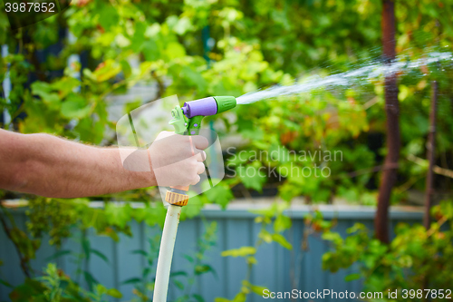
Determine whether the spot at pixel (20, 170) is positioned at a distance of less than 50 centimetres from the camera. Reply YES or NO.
NO.

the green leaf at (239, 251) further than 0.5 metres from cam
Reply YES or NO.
YES.

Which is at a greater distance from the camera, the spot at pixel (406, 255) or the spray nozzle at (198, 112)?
The spot at pixel (406, 255).

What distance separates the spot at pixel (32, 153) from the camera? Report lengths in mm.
690 millimetres.

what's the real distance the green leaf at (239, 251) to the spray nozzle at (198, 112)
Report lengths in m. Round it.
0.59 metres.

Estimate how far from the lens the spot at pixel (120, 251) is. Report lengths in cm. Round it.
155 centimetres.

